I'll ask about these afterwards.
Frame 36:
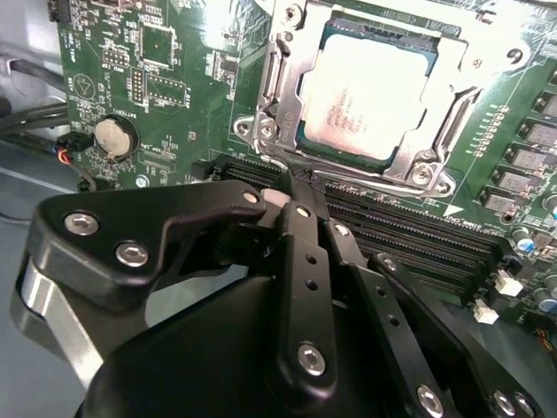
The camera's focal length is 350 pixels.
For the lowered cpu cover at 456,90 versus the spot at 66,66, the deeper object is the spot at 66,66.
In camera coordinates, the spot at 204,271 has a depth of 10.5 cm.
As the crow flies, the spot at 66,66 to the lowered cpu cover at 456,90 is 17.7 cm.
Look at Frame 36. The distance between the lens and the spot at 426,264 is 17.5 cm.
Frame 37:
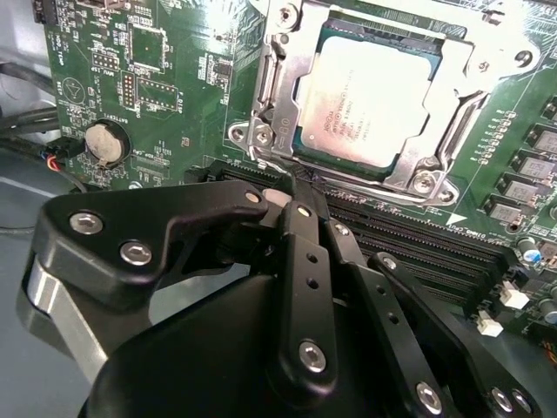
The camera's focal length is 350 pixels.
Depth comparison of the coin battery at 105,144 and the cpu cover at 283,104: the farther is the coin battery.
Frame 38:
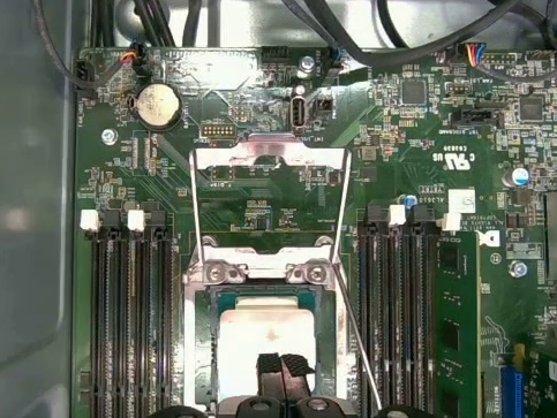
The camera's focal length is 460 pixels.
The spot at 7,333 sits 15.7 cm from the camera.
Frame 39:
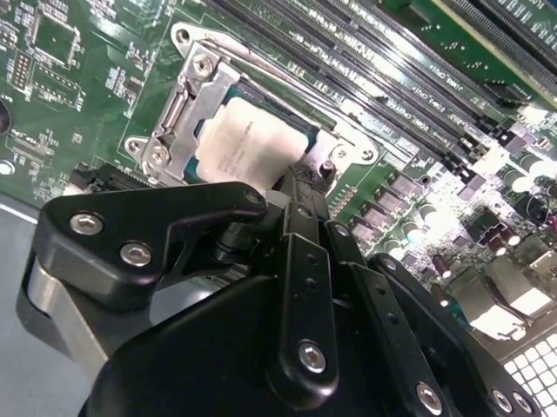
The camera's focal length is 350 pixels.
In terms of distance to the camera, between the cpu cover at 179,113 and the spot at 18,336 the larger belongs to the spot at 18,336.
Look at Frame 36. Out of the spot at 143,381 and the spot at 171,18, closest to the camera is the spot at 143,381.
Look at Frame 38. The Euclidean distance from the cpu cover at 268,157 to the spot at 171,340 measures 9.7 cm.
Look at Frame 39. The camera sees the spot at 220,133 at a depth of 15.0 cm.
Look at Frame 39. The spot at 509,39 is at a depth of 12.5 cm.
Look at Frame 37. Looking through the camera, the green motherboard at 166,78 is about 15.0 cm away.
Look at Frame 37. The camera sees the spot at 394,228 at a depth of 15.9 cm.
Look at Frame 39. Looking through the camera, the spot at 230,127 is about 14.9 cm away.
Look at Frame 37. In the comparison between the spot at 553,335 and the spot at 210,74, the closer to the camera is the spot at 210,74.
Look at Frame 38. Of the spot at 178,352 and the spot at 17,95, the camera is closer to the spot at 17,95.
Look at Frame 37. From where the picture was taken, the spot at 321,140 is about 14.0 cm away.
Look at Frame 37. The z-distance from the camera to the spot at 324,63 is 12.5 cm.
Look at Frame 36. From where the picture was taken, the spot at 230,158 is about 17.1 cm away.
